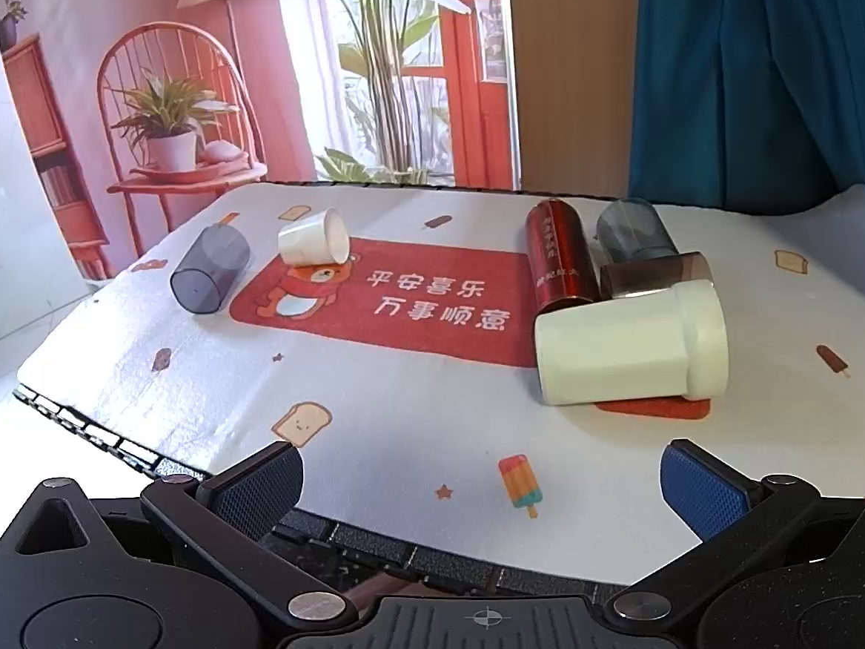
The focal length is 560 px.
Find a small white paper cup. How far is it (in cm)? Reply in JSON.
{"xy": [319, 239], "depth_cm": 59.2}
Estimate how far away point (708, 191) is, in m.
0.67
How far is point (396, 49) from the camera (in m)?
0.86
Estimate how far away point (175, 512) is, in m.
0.08
